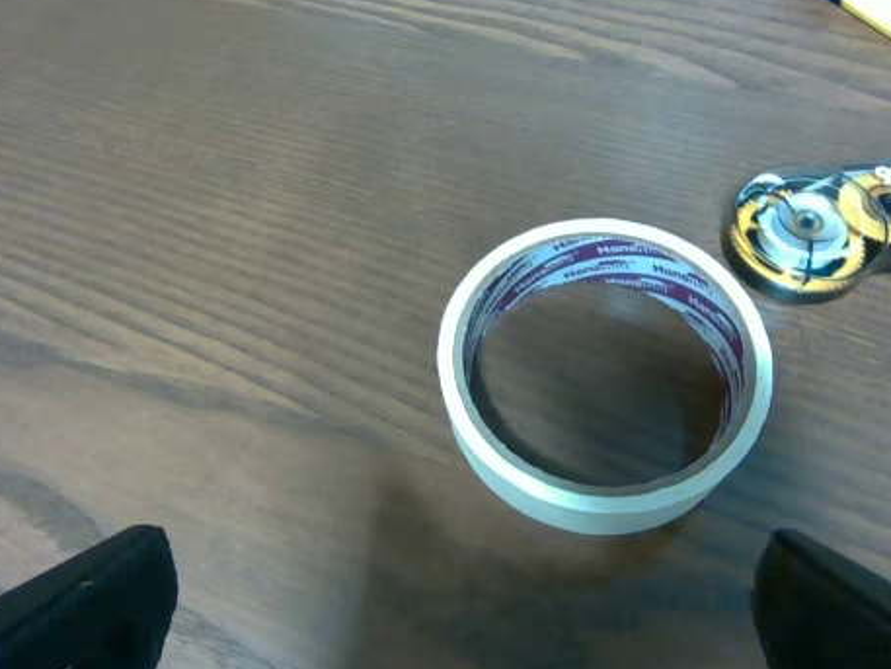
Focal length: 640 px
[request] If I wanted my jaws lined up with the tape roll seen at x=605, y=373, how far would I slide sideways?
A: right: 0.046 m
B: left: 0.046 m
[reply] A
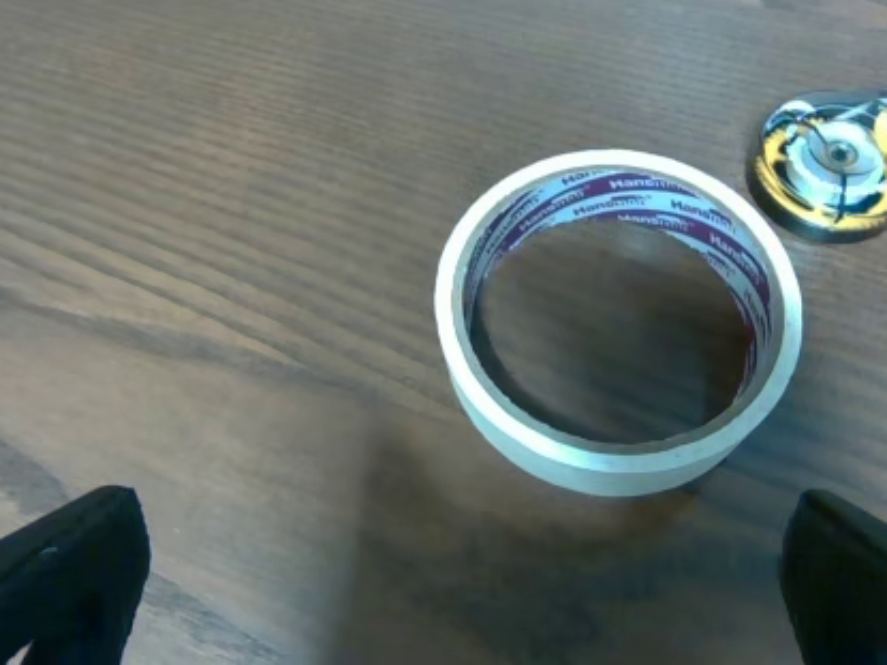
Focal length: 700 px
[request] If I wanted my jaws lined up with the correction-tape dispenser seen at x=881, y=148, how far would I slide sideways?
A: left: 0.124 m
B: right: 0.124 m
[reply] B
